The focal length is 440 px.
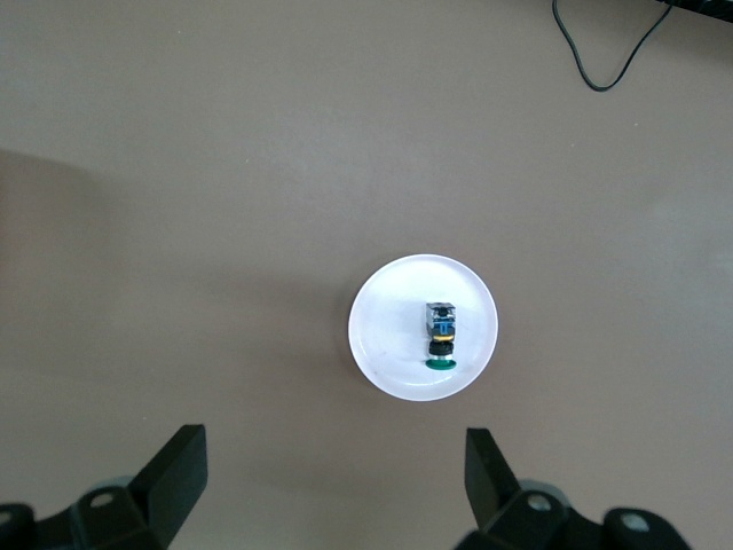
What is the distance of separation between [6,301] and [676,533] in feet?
2.18

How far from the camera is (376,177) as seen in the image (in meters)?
0.53

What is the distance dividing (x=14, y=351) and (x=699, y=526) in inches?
36.75

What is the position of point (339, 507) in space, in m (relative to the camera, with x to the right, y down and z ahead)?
(-0.039, 0.304, 0.582)

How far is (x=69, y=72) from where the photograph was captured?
50.2 cm

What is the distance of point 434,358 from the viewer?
53.8 centimetres

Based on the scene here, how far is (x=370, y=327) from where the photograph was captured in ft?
1.80

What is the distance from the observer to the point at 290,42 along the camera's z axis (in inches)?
20.09

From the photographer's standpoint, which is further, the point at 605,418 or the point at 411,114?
the point at 605,418

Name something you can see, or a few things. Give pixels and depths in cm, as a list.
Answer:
- white plate [384,332]: 55.2 cm

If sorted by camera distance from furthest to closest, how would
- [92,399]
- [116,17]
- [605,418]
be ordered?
[605,418] → [92,399] → [116,17]

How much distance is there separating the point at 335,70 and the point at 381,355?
13.64 inches

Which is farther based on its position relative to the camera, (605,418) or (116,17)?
(605,418)

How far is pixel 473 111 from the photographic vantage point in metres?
0.53

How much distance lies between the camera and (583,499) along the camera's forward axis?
60.0 centimetres

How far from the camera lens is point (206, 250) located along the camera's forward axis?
21.03 inches

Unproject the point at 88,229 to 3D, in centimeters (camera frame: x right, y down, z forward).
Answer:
(-33.4, -5.6, 52.4)

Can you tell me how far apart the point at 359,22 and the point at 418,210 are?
22.8 centimetres
